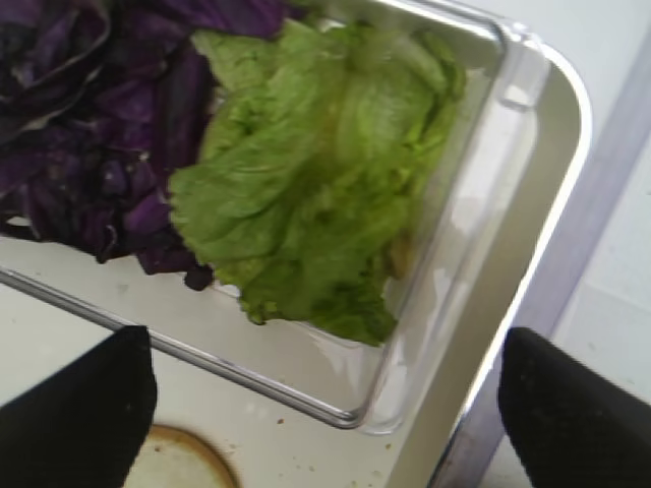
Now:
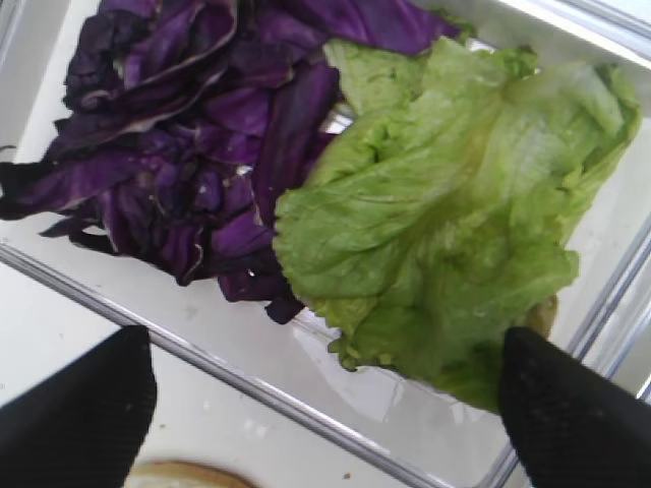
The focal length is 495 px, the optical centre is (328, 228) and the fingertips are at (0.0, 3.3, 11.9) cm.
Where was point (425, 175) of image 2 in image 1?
[288, 143]
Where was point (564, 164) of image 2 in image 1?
[410, 122]
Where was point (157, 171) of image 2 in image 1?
[63, 163]
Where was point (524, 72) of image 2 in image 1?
[362, 44]
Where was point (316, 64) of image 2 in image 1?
[187, 54]
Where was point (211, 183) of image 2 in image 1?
[115, 170]
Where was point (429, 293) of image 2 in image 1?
[303, 247]
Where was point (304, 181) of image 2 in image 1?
[196, 160]
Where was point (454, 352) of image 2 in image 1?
[319, 293]
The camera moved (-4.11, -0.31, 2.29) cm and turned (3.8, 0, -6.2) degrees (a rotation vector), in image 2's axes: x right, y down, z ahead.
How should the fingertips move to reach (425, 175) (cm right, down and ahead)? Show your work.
In image 1: (288, 143)
Lens distortion: small
Without the rotation = (288, 143) rotated by (-3.8, 0, 6.2) degrees = (296, 173)
Disparity in x = 296 − 425 = -129 px
Pixels from centre = 296 − 328 = -32 px
Depth = (focal length × move right − pixels from centre × move ahead) ÷ disparity = (495 × (-4.11) − (-32) × 2.29) ÷ (-129) = (-2034.45 − (-73.28)) ÷ (-129) = -1961.17 ÷ (-129) = 15.2 cm
Right of the camera = (x − centre x) × depth ÷ focal length = (425 − 328) × 15.2 ÷ 495 = 3.0 cm
Down from the camera = (y − centre y) × depth ÷ focal length = (175 − 228) × 15.2 ÷ 495 = -1.6 cm
From the fingertips = (right, down, depth) − fingertips = (3.0, -1.6, 15.2) − (0.0, 3.3, 11.9) = (3.0, -4.9, 3.3) cm
Between the fingers? no
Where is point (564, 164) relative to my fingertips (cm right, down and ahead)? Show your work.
In image 1: (410, 122)
Lens distortion: small
Without the rotation = (410, 122) rotated by (-3.8, 0, 6.2) degrees = (418, 165)
Disparity in x = 418 − 564 = -146 px
Pixels from centre = 418 − 328 = 90 px
Depth = (focal length × move right − pixels from centre × move ahead) ÷ disparity = (495 × (-4.11) − 90 × 2.29) ÷ (-146) = (-2034.45 − 206.1) ÷ (-146) = -2240.55 ÷ (-146) = 15.3 cm
Right of the camera = (x − centre x) × depth ÷ focal length = (564 − 328) × 15.3 ÷ 495 = 7.3 cm
Down from the camera = (y − centre y) × depth ÷ focal length = (164 − 228) × 15.3 ÷ 495 = -2.0 cm
From the fingertips = (right, down, depth) − fingertips = (7.3, -2.0, 15.3) − (0.0, 3.3, 11.9) = (7.3, -5.3, 3.4) cm
Between the fingers? no
